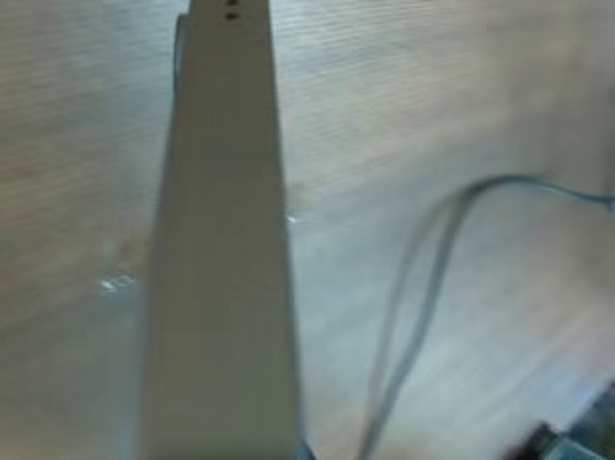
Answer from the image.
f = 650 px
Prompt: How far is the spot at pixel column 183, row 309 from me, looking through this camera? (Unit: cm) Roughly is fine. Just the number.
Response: 6

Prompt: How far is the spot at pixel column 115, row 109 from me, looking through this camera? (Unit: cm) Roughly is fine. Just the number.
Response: 18

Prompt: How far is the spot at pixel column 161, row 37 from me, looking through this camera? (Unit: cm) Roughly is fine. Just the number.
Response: 18

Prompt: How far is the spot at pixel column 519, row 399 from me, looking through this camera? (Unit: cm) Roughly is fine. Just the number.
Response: 56

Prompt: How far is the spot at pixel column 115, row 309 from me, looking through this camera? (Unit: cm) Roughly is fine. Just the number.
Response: 20

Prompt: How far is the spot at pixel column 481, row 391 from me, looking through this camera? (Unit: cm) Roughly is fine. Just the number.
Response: 49

